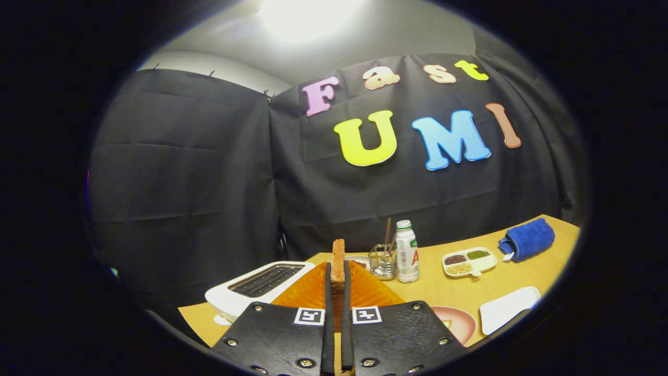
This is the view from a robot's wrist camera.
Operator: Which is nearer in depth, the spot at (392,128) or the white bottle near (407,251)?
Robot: The white bottle near (407,251), by the look of it.
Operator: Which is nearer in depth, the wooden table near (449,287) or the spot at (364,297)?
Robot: The spot at (364,297), by the look of it.
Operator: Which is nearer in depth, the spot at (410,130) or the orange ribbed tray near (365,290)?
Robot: The orange ribbed tray near (365,290), by the look of it.
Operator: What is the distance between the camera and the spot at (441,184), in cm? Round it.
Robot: 66 centimetres from the camera.
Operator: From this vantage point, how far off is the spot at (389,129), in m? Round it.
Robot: Depth: 0.76 metres.
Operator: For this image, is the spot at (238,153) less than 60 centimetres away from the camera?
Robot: no
